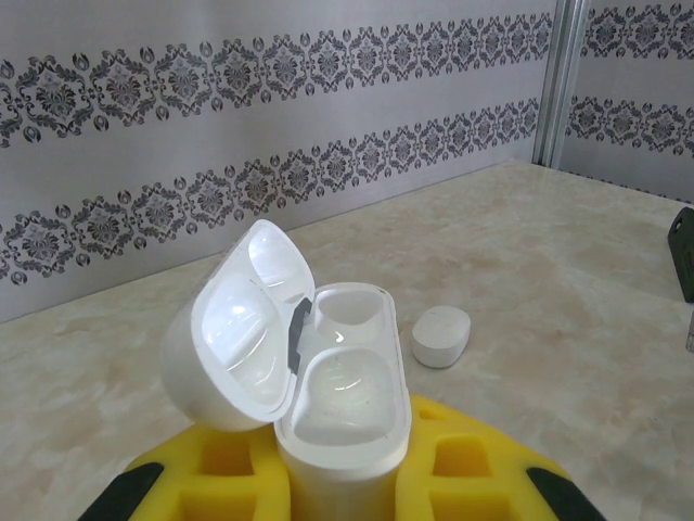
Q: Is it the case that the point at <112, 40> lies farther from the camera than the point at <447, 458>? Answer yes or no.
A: yes
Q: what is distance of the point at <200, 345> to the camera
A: approximately 6.1 centimeters
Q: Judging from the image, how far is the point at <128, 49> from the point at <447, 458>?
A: approximately 47.1 centimeters
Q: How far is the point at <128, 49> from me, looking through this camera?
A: approximately 40.9 centimeters
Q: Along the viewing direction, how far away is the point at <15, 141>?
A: approximately 38.9 centimeters
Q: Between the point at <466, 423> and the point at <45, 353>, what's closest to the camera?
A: the point at <466, 423>
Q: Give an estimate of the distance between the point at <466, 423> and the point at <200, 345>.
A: approximately 4.7 centimeters
